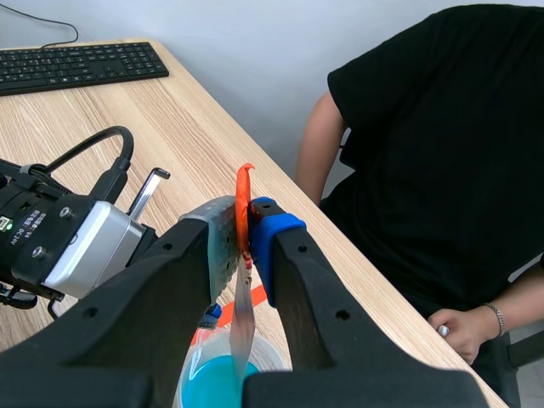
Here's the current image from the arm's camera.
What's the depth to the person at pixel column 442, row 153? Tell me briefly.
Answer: 552 millimeters.
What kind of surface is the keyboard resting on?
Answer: A light wood-grain desk
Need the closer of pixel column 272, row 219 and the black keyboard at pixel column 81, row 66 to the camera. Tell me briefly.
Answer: Pixel column 272, row 219, I think.
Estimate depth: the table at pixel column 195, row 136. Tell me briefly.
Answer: It's 589 millimeters away.
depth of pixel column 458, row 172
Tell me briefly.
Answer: About 545 millimeters from the camera.
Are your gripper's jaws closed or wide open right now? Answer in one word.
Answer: Closed
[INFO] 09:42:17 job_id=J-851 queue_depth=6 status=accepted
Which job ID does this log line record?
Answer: The log line records job ID J-851.
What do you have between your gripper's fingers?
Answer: An object with an orange-red handle
